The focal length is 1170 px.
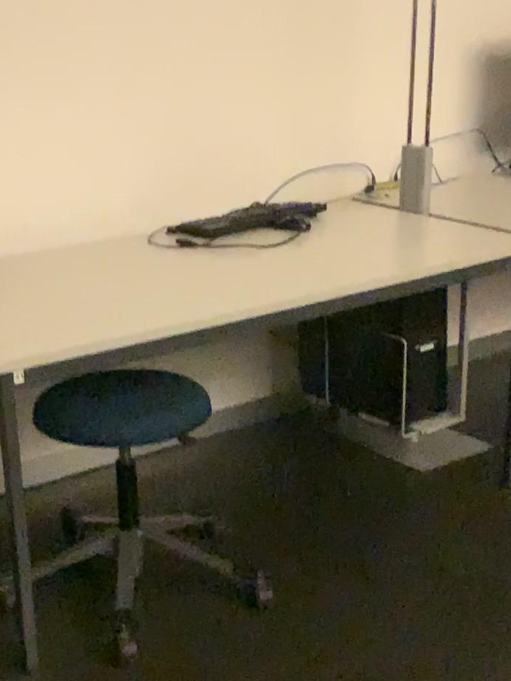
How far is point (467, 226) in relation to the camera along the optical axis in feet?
11.1

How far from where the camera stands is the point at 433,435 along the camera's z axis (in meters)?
3.57

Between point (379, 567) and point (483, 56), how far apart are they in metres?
2.12

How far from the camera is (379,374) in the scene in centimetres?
365

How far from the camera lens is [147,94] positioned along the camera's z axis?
3.44m

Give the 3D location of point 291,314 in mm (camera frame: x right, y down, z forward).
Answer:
(82, -59, 2736)

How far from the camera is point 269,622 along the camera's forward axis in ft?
8.90

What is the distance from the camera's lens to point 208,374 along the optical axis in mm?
3831

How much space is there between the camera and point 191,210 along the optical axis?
143 inches

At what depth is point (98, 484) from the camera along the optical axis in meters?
3.28

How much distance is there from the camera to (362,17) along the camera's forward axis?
387cm

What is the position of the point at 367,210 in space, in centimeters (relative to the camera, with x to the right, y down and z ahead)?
(33, -39, 355)

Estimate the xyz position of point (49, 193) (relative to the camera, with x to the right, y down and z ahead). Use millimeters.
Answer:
(-577, -408, 3300)
